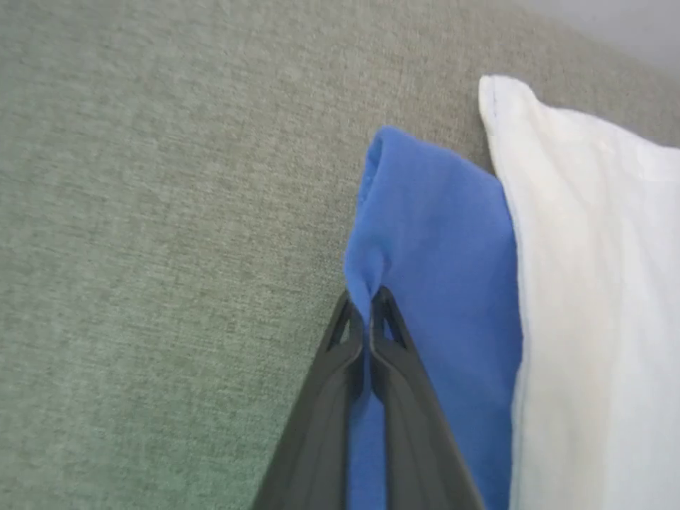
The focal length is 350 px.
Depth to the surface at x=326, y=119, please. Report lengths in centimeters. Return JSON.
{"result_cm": 12.8}
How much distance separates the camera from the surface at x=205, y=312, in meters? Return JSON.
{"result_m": 0.113}
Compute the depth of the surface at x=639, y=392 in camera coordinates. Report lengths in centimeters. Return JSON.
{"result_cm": 13.0}
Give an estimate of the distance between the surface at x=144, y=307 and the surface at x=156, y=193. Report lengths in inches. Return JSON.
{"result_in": 1.4}
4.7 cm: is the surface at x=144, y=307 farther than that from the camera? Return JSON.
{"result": true}
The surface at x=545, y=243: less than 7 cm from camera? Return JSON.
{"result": false}
